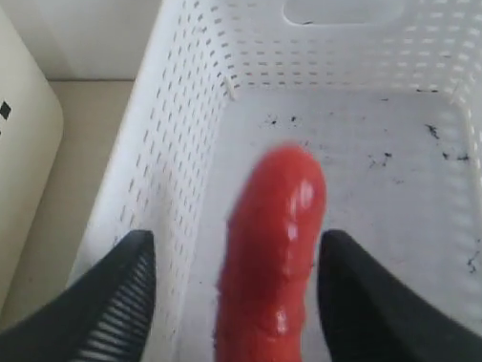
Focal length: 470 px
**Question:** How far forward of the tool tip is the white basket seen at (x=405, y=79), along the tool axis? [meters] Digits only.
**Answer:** 0.137

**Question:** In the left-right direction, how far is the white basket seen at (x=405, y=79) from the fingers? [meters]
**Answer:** 0.088 to the right

